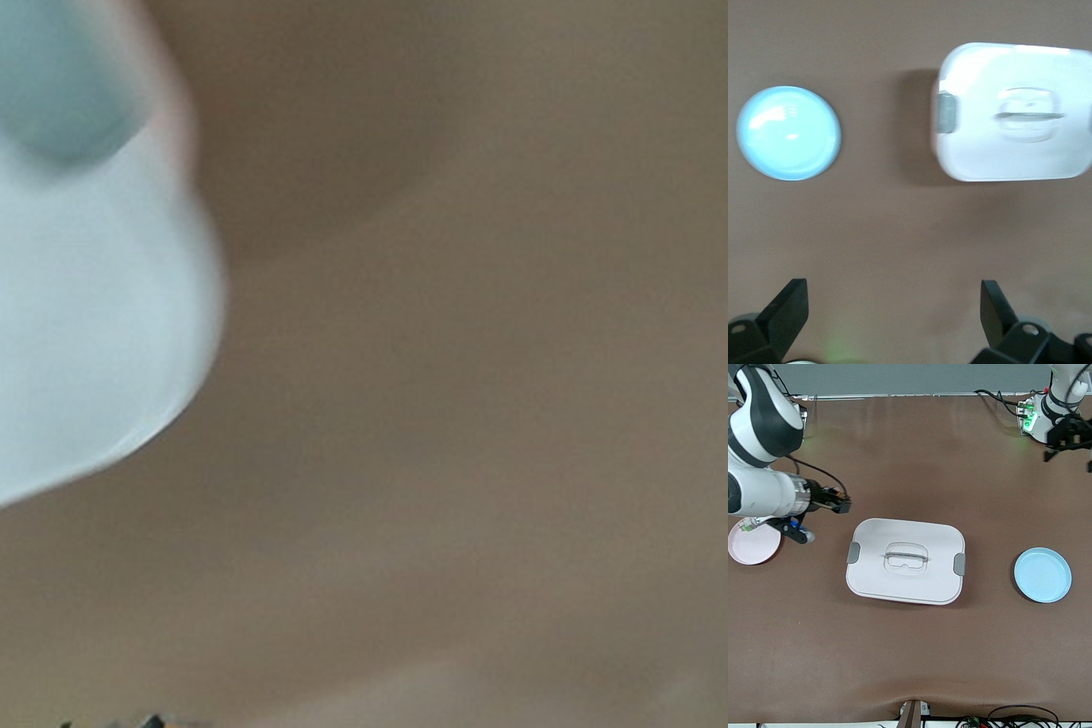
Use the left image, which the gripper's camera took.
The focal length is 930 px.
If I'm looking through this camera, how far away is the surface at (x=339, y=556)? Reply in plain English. Seen from the camera, the surface at (x=339, y=556) lies at a depth of 52.4cm.
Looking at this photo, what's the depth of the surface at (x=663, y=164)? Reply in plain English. From the viewpoint of this photo, the surface at (x=663, y=164) is 39.7cm away.
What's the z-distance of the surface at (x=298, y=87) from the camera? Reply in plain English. From the lens, the surface at (x=298, y=87) is about 38.1cm away.
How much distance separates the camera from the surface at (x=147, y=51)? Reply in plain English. Relative to the camera, the surface at (x=147, y=51) sits at a depth of 37.3cm.
